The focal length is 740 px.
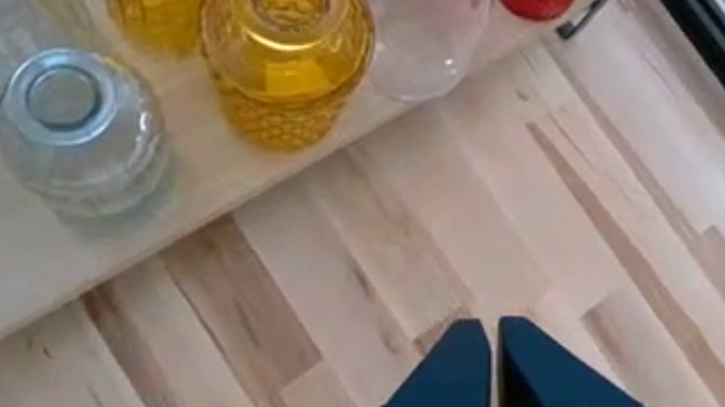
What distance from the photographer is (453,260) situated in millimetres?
423

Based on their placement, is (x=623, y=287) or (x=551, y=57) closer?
(x=623, y=287)

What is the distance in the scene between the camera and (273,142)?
0.362 m

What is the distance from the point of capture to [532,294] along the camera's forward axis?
1.392 feet

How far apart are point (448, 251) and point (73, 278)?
0.197 meters

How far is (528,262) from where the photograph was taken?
0.429 meters

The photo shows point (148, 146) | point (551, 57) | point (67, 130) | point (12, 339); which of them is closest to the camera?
point (67, 130)

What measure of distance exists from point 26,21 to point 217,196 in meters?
0.112

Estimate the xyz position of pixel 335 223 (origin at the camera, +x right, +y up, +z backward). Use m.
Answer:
(-0.014, -0.012, -0.419)

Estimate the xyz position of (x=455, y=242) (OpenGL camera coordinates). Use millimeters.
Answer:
(55, -23, -426)

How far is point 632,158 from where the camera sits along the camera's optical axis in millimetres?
458

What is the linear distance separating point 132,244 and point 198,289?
0.055 metres

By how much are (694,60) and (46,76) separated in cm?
40.2

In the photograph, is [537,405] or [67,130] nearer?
[537,405]

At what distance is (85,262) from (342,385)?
0.470 ft

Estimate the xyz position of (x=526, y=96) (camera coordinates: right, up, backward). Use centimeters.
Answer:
(10.4, 6.7, -46.0)

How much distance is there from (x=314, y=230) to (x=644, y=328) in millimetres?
204

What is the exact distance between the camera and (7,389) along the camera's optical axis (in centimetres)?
37.1

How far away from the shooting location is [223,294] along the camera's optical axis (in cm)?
39.9

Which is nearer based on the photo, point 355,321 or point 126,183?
point 126,183

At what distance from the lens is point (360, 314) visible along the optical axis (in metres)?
0.407

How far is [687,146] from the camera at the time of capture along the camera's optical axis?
1.530 ft

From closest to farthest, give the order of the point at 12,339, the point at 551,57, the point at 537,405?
the point at 537,405 < the point at 12,339 < the point at 551,57
